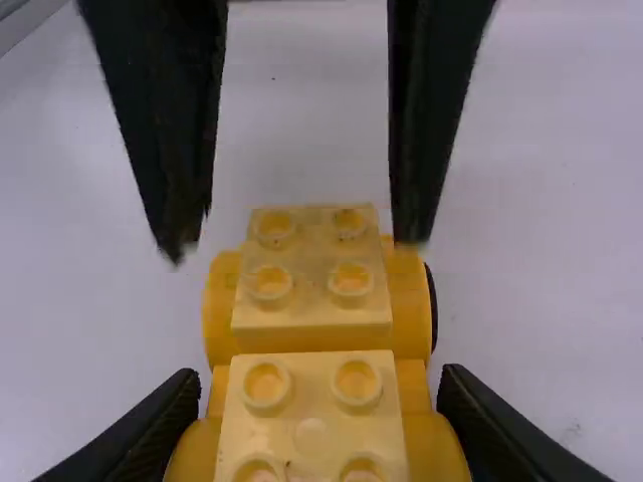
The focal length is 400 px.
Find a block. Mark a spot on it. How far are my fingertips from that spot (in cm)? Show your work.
Where the fingertips would meet: at (325, 390), depth ≈ 9.5 cm
Block: at (308, 416), depth ≈ 7.0 cm
Forward = object depth − fingertip depth = 7.0 − 9.5 = -2.5 cm
Right of the fingertips ≈ -0.3 cm
Down from the fingertips ≈ -0.4 cm
Distance = √(forward² + right² + down²) = √((-2.5)² + (-0.3)² + (-0.4)²) = 2.5 cm
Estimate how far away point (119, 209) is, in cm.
17.0
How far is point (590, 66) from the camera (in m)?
0.224
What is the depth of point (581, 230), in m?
0.146
